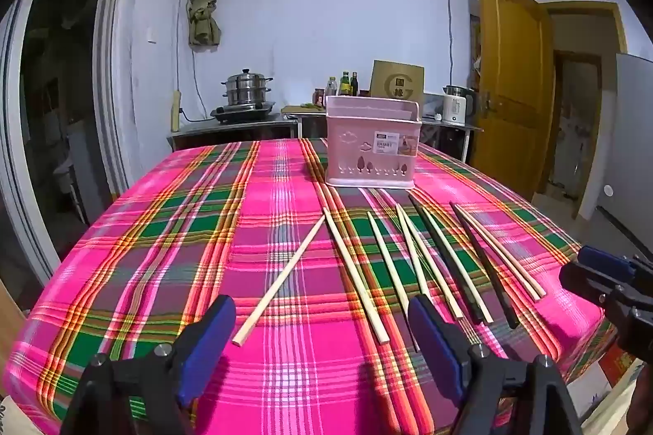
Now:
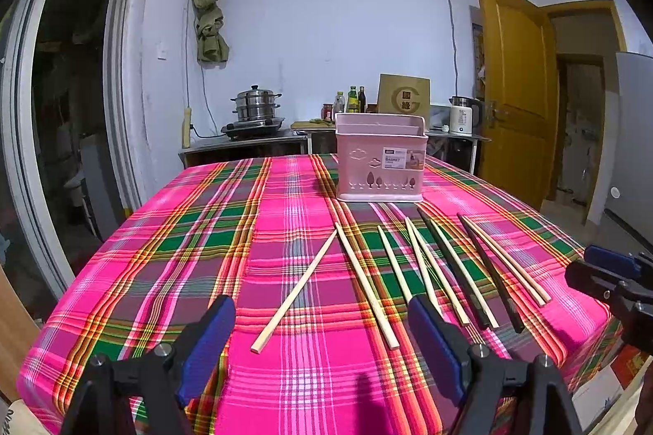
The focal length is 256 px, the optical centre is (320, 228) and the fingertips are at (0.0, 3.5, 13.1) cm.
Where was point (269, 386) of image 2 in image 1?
[250, 381]
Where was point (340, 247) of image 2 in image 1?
[328, 234]
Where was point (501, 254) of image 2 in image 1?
[495, 245]
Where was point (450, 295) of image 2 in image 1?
[443, 286]
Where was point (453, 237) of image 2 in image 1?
[445, 226]
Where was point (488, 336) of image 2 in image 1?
[482, 331]
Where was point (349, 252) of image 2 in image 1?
[337, 238]
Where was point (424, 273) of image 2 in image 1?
[416, 263]
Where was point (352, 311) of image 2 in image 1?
[340, 302]
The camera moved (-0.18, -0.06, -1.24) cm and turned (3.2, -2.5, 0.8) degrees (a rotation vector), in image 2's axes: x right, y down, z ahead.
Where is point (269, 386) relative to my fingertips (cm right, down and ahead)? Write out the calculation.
In image 1: (250, 381)
Lens distortion: noticeable, but triangulation still works here
Corrected for the turn = (250, 381) rotated by (-3.2, 2.5, -0.8) degrees = (262, 400)
Parallax in y = 400 - 386 = 14 px
Pixels from centre = 400 - 228 = 172 px
Depth = (focal length · move down - pixels from centre · move ahead) / parallax = (256 · (-0.06) - 172 · (-1.24)) / 14 = (-15.36 - (-213.28)) / 14 = 197.92 / 14 = 14.1 cm
Right of the camera ≈ -3.3 cm
Down from the camera ≈ 10.3 cm
From the fingertips = (right, down, depth) - fingertips = (-3.3, 10.3, 14.1) - (0.0, 3.5, 13.1) = (-3.3, 6.8, 1.0) cm
Between the fingers? no
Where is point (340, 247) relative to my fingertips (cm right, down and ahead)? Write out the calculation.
In image 1: (328, 234)
Lens distortion: small
Corrected for the turn = (328, 234) rotated by (-3.2, 2.5, -0.8) degrees = (339, 248)
Parallax in x = 339 - 340 = -1 px, too small to triangulate
Depth by eye ≈ 28.8 cm
Right of the camera = (x - centre x) · depth / focal length = (340 - 320) · 28.8 / 256 = 2.2 cm
Down from the camera = (y - centre y) · depth / focal length = (247 - 228) · 28.8 / 256 = 2.1 cm
From the fingertips = (right, down, depth) - fingertips = (2.2, 2.1, 28.8) - (0.0, 3.5, 13.1) = (2.2, -1.4, 15.7) cm
Between the fingers? no
